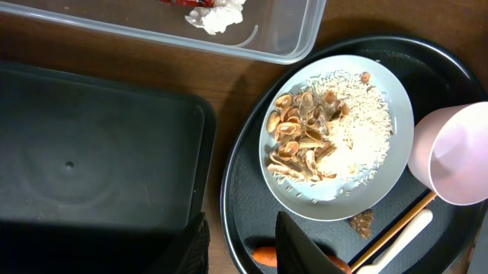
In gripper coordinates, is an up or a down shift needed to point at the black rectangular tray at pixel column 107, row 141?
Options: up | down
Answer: down
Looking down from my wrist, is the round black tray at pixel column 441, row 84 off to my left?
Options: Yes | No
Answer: No
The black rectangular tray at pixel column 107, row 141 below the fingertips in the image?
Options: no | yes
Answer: no
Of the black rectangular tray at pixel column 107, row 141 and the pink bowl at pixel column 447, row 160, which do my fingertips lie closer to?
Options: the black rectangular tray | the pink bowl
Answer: the black rectangular tray
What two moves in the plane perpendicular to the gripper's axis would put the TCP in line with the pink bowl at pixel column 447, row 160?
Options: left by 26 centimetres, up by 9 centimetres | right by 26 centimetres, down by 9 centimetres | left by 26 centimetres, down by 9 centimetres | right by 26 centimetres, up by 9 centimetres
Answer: right by 26 centimetres, down by 9 centimetres
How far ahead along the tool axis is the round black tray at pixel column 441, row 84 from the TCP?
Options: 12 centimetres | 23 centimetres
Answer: 23 centimetres
